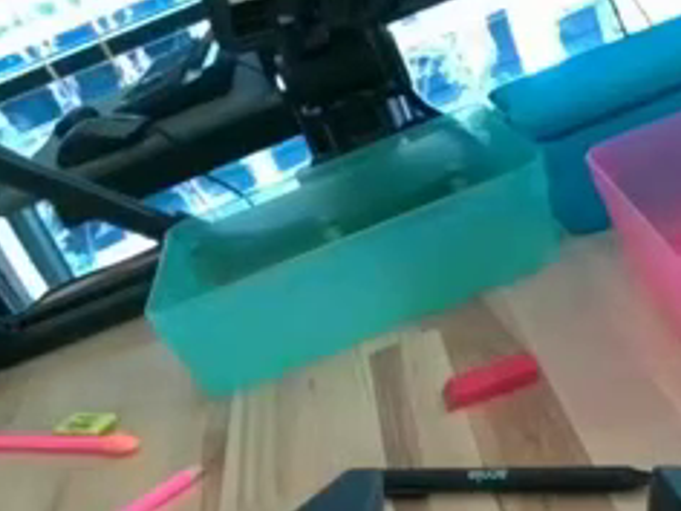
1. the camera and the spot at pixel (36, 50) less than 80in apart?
no
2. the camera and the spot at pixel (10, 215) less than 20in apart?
no
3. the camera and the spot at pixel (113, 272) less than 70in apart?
yes
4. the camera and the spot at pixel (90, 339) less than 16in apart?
no
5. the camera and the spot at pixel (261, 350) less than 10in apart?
no
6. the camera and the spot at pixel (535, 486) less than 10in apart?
no
